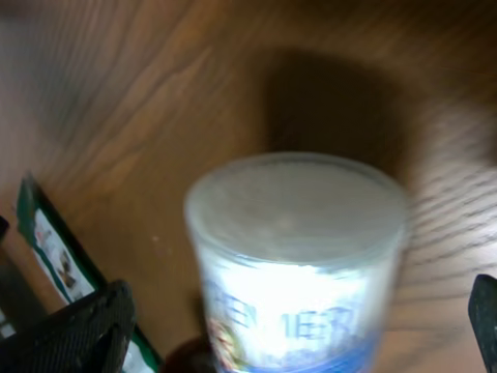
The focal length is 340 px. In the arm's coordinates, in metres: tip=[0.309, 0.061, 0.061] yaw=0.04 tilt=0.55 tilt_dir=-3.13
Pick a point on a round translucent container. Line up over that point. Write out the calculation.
Round translucent container: at (331, 247)
Going straight down, the gripper lands at: (301, 299)
Gap right in the image ≈ 0.004 m
Gap up in the image ≈ 0.013 m
Image right, in the arm's axes = (cos(yaw), sin(yaw)) = (cos(0.04), sin(0.04)) = (0.999, 0.040)
Image up, in the arm's axes = (-sin(yaw), cos(yaw)) = (-0.040, 0.999)
Move = gap right × image right + gap up × image up = 0.004 × (0.999, 0.040) + 0.013 × (-0.040, 0.999) = (0.003, 0.013) m
Goal = tip + move = (0.309, 0.061) + (0.003, 0.013) = (0.312, 0.074) m
Length of the move = √(0.003² + 0.013²) = 0.013 m
Lined up to begin with (within 0.02 m)? 0.013 < 0.02, so yes
